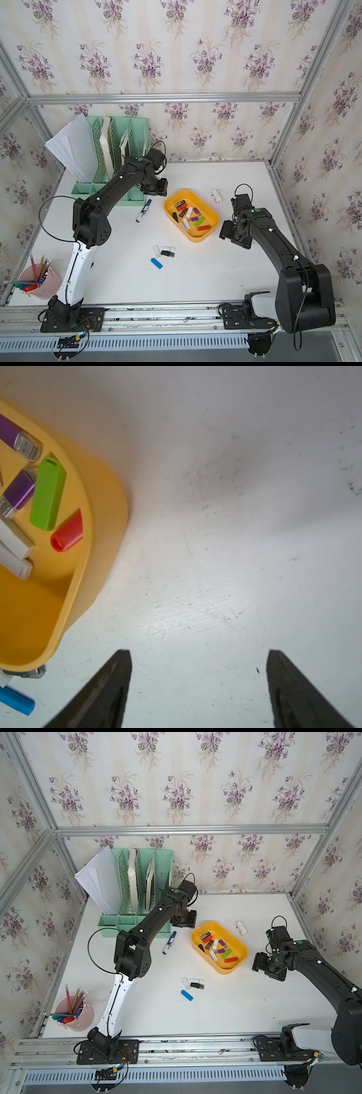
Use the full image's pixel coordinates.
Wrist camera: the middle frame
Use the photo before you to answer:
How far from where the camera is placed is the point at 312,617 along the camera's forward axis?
0.518 feet

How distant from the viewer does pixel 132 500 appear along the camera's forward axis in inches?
6.63

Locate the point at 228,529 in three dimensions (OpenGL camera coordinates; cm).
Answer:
(3.8, 1.3, -15.6)

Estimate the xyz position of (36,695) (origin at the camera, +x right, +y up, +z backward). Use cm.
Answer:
(-17.6, -17.0, -25.9)

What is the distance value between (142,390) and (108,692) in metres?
0.17

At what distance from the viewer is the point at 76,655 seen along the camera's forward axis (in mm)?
227

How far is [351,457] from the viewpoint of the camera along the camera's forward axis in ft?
0.42

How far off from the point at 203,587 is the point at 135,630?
8.2 cm

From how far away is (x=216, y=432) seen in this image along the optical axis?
0.14 m

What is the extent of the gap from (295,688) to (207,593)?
0.11 meters

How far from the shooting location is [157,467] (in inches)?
6.20

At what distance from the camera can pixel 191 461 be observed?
5.93 inches

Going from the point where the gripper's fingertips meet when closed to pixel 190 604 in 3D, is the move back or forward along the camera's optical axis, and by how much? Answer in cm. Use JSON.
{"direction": "forward", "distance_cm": 8.5}

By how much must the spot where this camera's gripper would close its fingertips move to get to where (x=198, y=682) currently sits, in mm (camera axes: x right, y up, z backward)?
(12, -74, -105)

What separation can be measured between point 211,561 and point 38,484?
0.15 metres

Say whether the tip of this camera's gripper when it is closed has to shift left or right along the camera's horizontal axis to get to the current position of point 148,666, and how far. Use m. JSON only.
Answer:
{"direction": "left", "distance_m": 0.038}

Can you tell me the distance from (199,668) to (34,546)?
7.61 inches

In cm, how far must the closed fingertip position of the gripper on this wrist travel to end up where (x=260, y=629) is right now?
9.9

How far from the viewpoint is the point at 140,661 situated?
20.9cm

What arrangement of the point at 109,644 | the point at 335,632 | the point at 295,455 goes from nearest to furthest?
the point at 295,455, the point at 335,632, the point at 109,644

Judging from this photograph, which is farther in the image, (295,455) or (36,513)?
(36,513)

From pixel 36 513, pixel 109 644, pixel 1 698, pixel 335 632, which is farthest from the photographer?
pixel 1 698

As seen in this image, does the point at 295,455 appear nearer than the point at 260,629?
Yes

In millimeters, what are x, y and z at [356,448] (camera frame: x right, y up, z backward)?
(114, 60, -125)

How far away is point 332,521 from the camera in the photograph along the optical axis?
0.453ft

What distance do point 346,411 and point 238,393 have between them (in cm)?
6.9

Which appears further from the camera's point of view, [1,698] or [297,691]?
[1,698]
